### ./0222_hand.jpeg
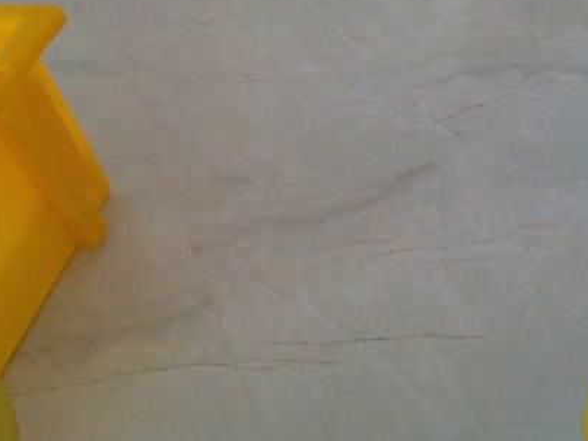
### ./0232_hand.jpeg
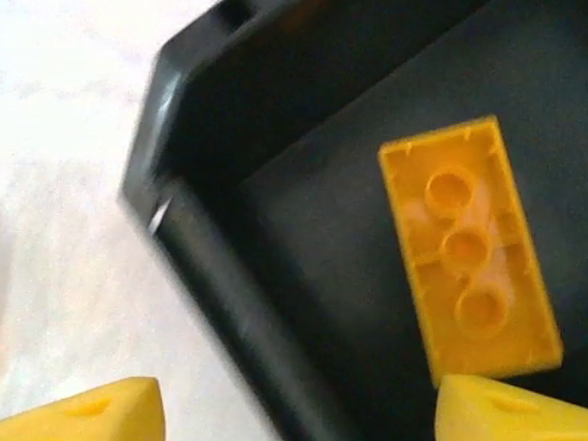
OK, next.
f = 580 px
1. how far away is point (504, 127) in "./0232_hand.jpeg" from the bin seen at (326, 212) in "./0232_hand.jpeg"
6.0 cm
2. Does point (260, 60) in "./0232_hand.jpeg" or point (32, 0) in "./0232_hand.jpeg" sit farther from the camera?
Point (32, 0) in "./0232_hand.jpeg" is farther.
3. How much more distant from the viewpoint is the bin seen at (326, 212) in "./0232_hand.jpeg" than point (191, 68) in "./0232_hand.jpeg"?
The bin seen at (326, 212) in "./0232_hand.jpeg" sits 6.9 cm further back.
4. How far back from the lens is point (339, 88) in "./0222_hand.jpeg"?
Roughly 24.7 cm.
